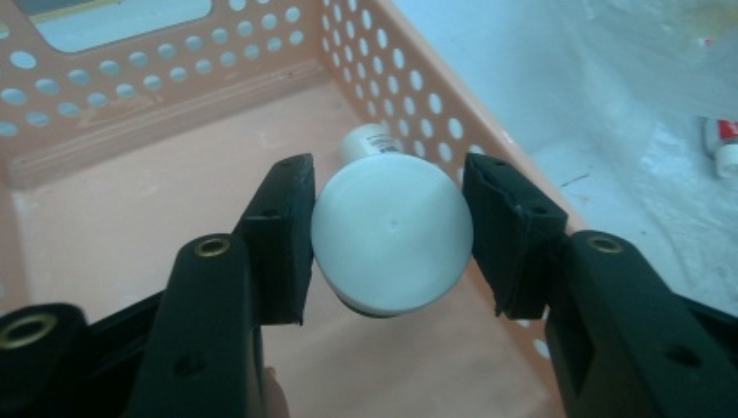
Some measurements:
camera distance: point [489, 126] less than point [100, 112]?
Yes.
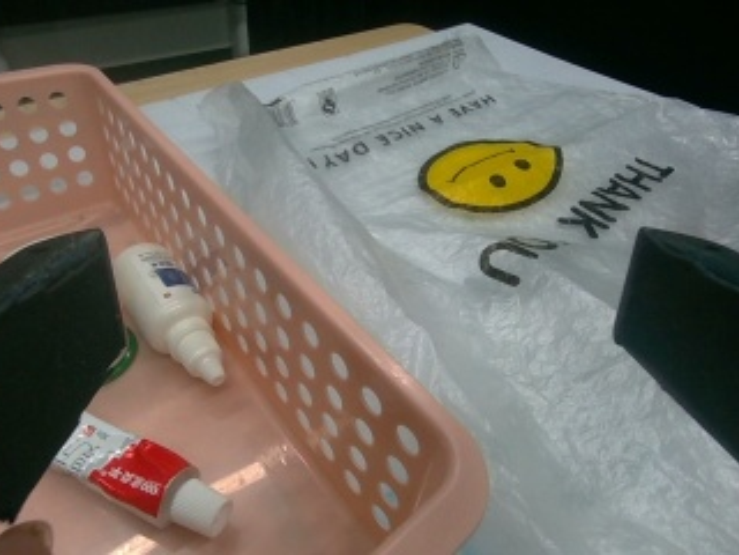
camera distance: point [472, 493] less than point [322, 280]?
Yes.
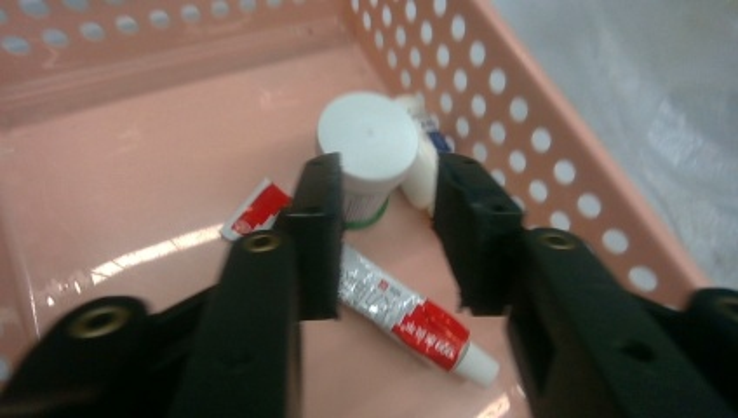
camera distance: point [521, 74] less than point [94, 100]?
Yes.
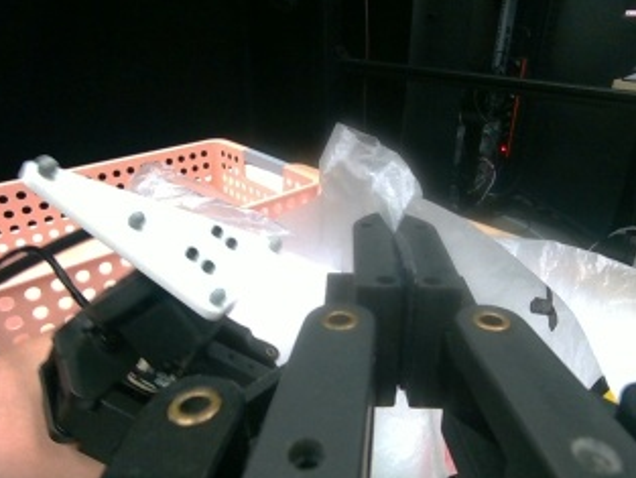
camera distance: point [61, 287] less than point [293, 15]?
Yes.
